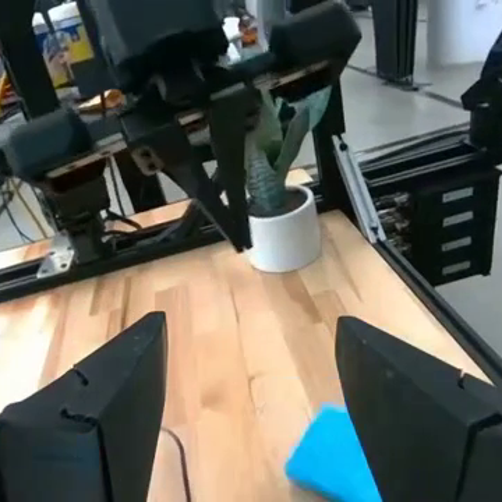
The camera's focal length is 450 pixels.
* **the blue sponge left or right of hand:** right
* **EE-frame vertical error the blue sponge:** 20 centimeters down
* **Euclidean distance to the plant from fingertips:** 38 centimeters
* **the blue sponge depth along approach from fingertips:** 15 centimeters
